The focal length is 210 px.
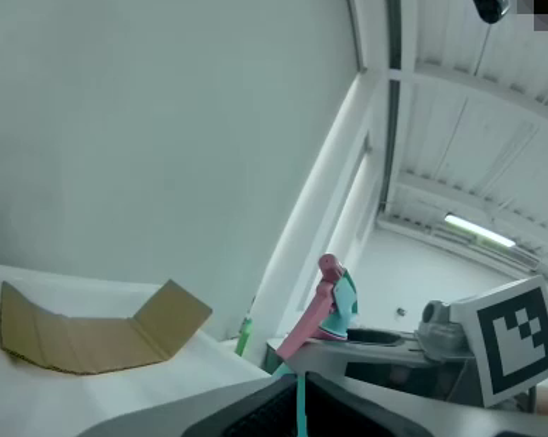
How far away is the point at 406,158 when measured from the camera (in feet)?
8.71

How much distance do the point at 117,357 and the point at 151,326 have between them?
0.09m

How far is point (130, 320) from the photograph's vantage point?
29.2 centimetres

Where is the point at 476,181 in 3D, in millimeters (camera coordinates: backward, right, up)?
(-2152, 2587, 637)

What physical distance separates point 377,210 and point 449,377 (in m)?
4.30

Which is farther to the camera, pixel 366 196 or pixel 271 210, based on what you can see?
pixel 366 196

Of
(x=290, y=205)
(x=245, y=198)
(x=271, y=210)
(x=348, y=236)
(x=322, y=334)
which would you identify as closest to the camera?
(x=322, y=334)

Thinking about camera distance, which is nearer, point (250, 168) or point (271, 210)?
point (250, 168)

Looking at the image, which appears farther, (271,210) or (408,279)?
(408,279)

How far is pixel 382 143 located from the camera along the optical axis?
7.319ft

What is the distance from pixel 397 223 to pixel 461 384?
14.203ft

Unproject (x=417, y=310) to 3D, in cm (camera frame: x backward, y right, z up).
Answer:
(-322.5, 270.3, -163.7)

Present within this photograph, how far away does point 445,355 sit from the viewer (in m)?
0.08

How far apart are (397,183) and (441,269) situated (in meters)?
2.06

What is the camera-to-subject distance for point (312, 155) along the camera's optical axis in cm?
130.3

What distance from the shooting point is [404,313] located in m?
3.29

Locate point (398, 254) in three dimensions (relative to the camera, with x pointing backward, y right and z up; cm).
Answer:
(-371.7, 243.2, -62.3)

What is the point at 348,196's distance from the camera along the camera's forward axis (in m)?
2.31

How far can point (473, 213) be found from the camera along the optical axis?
2.38 meters

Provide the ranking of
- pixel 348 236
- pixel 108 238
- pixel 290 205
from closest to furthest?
pixel 108 238
pixel 290 205
pixel 348 236

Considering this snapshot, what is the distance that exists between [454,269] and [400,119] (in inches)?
126.55

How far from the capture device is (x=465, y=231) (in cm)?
303.0

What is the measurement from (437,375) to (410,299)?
432.1 centimetres
